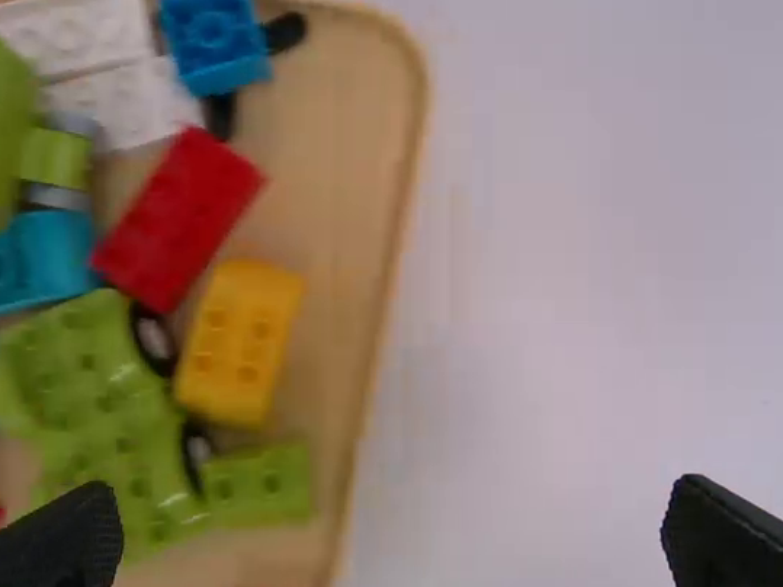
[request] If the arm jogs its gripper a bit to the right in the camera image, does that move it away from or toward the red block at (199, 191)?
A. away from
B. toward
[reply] A
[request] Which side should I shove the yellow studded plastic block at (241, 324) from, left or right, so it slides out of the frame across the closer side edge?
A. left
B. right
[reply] B
